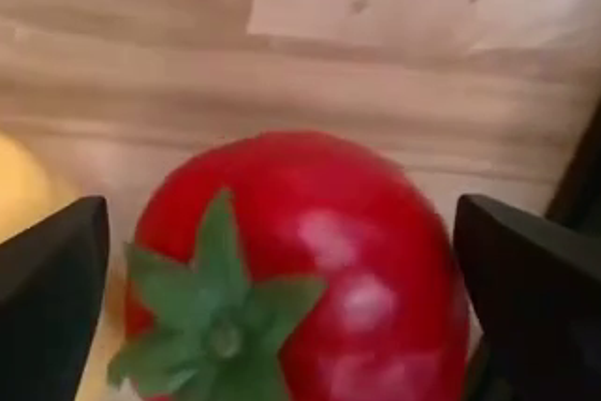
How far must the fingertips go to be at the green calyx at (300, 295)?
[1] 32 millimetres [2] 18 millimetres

[2]

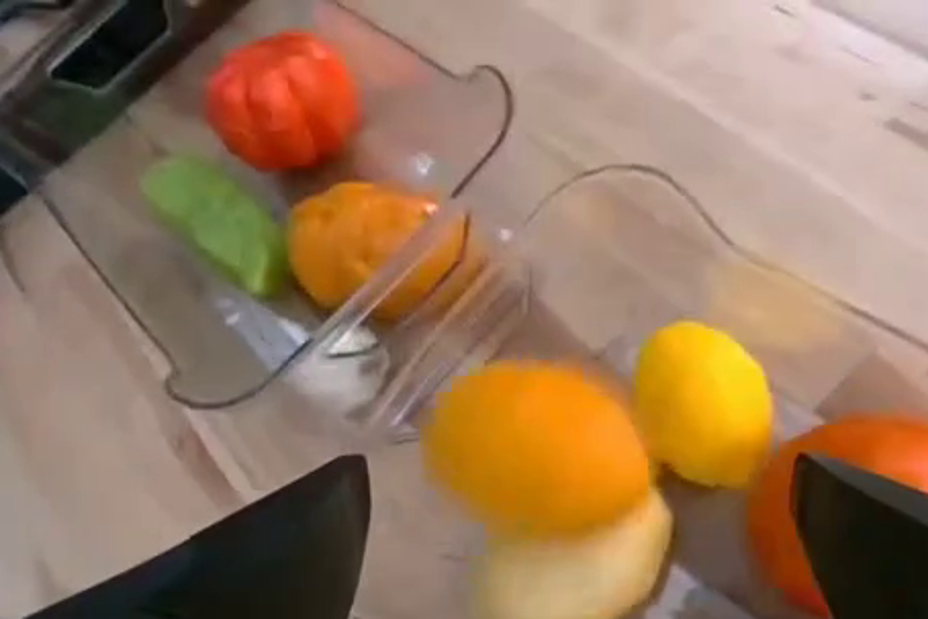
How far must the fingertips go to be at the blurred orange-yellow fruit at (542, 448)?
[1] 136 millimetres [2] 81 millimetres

[2]

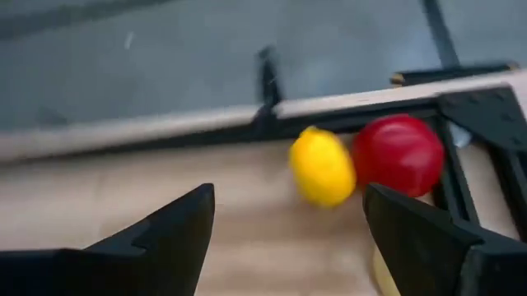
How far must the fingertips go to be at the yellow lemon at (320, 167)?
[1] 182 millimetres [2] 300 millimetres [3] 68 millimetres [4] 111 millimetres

[4]

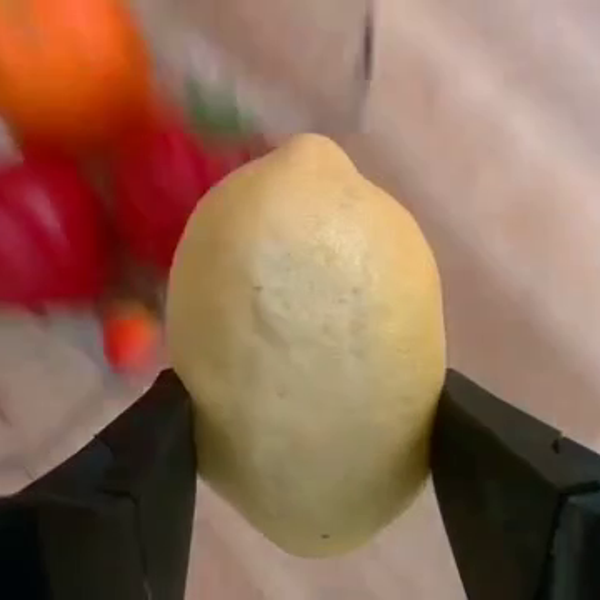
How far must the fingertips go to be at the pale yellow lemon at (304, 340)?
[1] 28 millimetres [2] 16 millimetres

[1]

